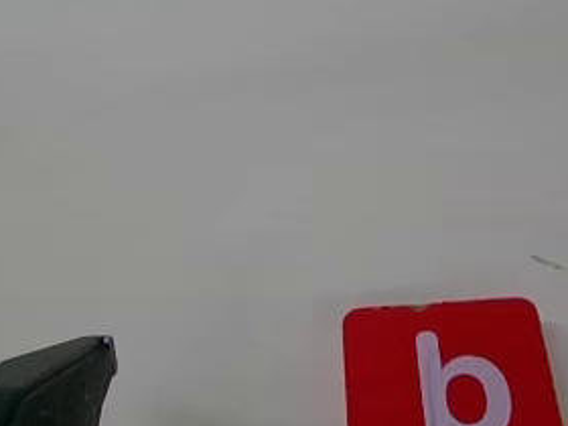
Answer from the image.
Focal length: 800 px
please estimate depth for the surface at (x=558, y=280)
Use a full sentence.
Along the camera's viewing axis, the surface at (x=558, y=280) is 14.2 cm out.

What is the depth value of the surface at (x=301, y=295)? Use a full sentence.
From the viewpoint of this photo, the surface at (x=301, y=295) is 14.6 cm away.

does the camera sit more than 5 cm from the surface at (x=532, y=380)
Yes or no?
Yes.

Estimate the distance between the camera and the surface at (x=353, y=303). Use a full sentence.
The depth of the surface at (x=353, y=303) is 14.4 cm.

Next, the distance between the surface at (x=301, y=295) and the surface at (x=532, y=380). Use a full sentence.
The distance from the surface at (x=301, y=295) to the surface at (x=532, y=380) is 4.5 cm.

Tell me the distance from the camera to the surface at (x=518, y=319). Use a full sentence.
From the viewpoint of this photo, the surface at (x=518, y=319) is 12.4 cm away.

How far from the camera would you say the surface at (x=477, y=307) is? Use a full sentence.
Measured from the camera, the surface at (x=477, y=307) is 12.6 cm away.

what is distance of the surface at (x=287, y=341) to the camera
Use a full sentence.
The depth of the surface at (x=287, y=341) is 14.0 cm.

